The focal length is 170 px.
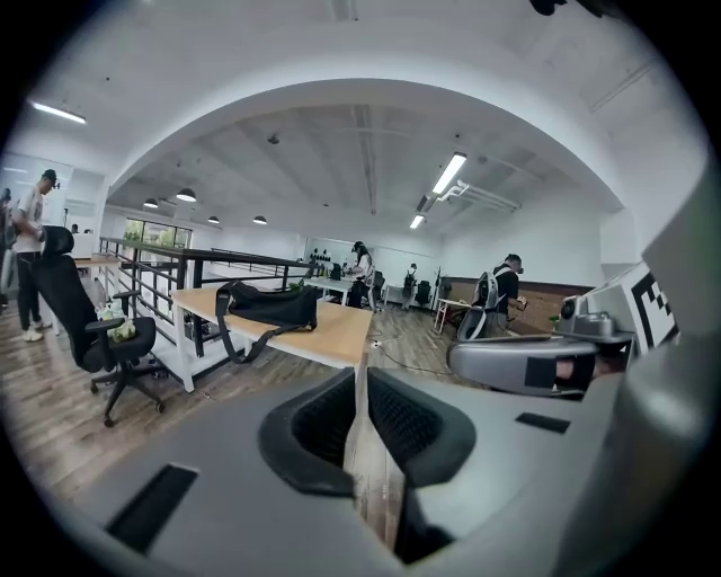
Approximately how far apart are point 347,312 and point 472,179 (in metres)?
3.278

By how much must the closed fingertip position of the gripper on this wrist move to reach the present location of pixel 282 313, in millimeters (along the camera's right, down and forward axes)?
(-348, 67, 568)

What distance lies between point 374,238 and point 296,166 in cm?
324.4

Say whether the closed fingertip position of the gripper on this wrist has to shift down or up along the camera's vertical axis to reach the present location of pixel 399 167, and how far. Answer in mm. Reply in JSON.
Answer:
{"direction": "up", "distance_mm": 2596}

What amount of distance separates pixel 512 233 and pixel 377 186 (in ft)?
11.015

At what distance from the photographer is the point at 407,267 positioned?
222.43 inches

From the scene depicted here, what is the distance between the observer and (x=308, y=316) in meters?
0.714

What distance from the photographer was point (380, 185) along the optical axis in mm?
4084

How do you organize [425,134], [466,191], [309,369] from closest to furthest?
[309,369] < [425,134] < [466,191]

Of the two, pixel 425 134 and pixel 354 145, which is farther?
pixel 354 145

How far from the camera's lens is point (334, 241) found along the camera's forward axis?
5735 millimetres

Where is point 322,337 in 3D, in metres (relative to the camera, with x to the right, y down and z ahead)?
(-0.165, 0.218, 0.687)

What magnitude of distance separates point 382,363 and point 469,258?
3.517m

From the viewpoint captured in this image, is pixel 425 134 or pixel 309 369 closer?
pixel 309 369

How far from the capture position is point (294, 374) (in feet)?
4.730

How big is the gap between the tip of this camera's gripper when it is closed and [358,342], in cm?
63.3

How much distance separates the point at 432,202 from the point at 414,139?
1401mm

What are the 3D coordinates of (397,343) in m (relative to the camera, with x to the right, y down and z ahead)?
(0.592, 0.975, 2.760)

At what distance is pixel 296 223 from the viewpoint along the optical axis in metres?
5.611

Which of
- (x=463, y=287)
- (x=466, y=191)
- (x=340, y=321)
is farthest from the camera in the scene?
(x=463, y=287)

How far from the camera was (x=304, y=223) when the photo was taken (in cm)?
563.9

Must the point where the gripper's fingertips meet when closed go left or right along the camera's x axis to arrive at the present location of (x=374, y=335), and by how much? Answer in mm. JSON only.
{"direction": "right", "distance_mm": 217}

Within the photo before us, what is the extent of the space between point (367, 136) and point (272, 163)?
2746 millimetres

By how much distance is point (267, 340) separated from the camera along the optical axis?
1.924 feet

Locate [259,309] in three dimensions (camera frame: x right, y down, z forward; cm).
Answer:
(-45.4, 10.5, 68.4)

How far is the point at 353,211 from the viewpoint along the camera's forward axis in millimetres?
5655
